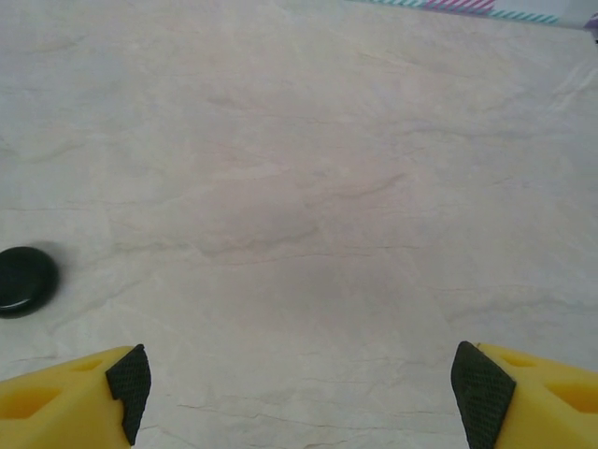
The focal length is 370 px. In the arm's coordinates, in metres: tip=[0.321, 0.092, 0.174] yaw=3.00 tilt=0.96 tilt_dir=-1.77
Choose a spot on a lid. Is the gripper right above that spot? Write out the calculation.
Lid: at (28, 270)
Going straight down, the gripper lands at: (278, 402)
Error right in the image: about -0.171 m
Error up in the image: about 0.079 m
Image right, in the arm's axes = (cos(yaw), sin(yaw)) = (cos(3.00), sin(3.00)) = (-0.990, 0.141)
Image up, in the arm's axes = (-sin(yaw), cos(yaw)) = (-0.141, -0.990)
Move = error right * image right + error up * image up = -0.171 * (-0.990, 0.141) + 0.079 * (-0.141, -0.990) = (0.158, -0.102) m
Goal = tip + move = (0.321, 0.092) + (0.158, -0.102) = (0.479, -0.010) m
Distance to move = sqrt(0.158^2 + (-0.102)^2) = 0.188 m
Lined up (within 0.02 m)? 0.188 >= 0.02, so no
